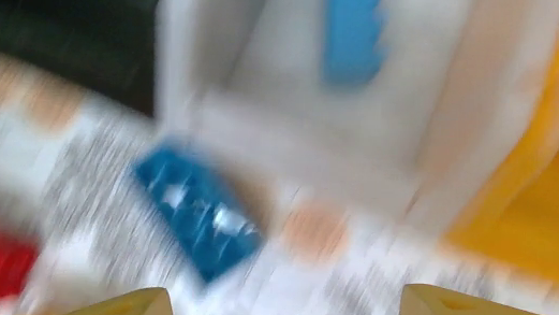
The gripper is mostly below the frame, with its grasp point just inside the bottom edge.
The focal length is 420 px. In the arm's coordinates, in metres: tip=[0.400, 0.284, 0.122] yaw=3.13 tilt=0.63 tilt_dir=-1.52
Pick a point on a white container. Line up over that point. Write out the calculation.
White container: at (258, 61)
Going straight down, the gripper lands at: (294, 264)
Error right in the picture: about -0.016 m
Error up in the picture: about 0.098 m
Picture right, in the arm's axes = (cos(yaw), sin(yaw)) = (cos(3.13), sin(3.13)) = (-1.000, 0.012)
Picture up, in the arm's axes = (-sin(yaw), cos(yaw)) = (-0.012, -1.000)
Move = error right * picture right + error up * picture up = -0.016 * (-1.000, 0.012) + 0.098 * (-0.012, -1.000) = (0.015, -0.098) m
Goal = tip + move = (0.400, 0.284) + (0.015, -0.098) = (0.415, 0.186) m
Distance to move = sqrt(0.015^2 + (-0.098)^2) = 0.099 m
Already lined up (within 0.02 m)? 0.099 >= 0.02, so no
